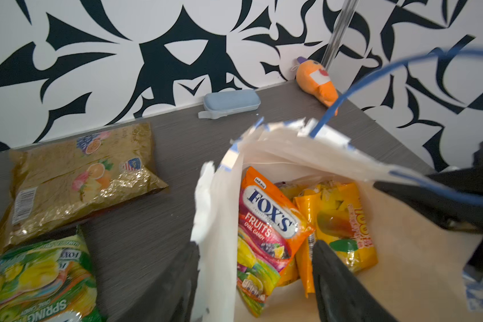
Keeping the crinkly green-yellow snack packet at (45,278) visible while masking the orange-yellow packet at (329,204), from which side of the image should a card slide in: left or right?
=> Right.
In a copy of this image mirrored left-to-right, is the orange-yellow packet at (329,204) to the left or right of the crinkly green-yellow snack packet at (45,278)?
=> Left.
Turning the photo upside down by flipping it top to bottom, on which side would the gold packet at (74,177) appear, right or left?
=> Left.
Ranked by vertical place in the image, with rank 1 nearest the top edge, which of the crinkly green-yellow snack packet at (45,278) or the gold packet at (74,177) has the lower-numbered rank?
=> The gold packet.
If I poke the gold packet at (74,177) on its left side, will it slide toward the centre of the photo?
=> Yes.
